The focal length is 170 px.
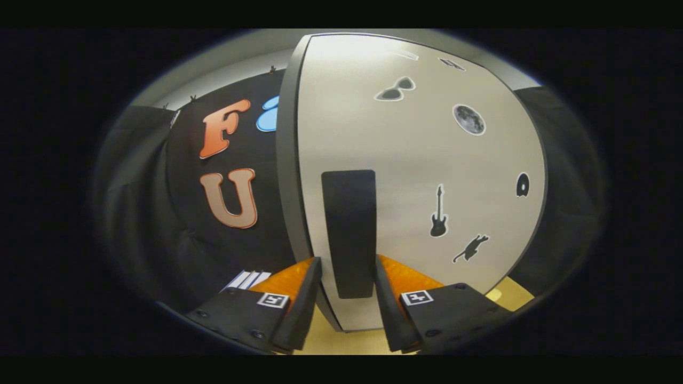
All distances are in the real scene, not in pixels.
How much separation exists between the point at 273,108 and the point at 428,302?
0.787 m

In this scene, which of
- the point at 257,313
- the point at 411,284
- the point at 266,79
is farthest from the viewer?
the point at 266,79

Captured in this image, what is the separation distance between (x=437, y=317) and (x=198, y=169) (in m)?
0.954

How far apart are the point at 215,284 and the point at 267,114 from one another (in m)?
0.972

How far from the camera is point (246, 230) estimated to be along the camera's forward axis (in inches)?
25.47

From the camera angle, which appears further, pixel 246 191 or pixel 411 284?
pixel 246 191

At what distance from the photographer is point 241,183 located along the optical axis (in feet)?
1.981

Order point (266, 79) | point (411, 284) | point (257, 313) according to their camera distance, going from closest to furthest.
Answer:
point (257, 313) → point (411, 284) → point (266, 79)

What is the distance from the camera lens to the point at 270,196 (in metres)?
0.614

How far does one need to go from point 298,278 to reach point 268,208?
0.579 m

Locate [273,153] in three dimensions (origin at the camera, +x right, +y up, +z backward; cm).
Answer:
(-26.9, 19.5, -59.2)

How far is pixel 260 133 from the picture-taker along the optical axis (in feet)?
1.920

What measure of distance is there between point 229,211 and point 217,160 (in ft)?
0.861

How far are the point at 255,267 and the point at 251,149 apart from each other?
0.607m

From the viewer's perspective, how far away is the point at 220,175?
60.6cm

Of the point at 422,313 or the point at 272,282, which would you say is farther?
the point at 272,282

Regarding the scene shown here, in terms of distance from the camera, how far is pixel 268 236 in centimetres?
64.8

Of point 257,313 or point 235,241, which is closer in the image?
point 257,313

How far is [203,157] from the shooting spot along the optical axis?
0.595 m

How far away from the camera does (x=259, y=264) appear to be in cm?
68.5

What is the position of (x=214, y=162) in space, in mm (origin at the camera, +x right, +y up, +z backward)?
(-584, 184, -600)

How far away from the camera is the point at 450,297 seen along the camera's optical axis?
0.211 ft

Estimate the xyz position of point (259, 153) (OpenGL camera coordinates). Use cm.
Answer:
(-33.0, 19.8, -59.2)
